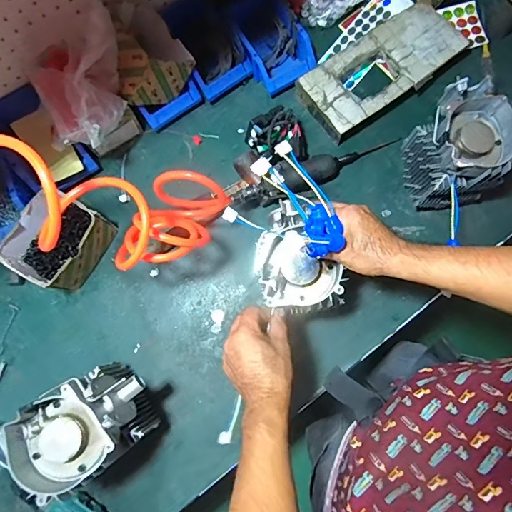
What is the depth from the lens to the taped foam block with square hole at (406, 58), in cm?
79.5
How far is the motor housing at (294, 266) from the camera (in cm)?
55.3
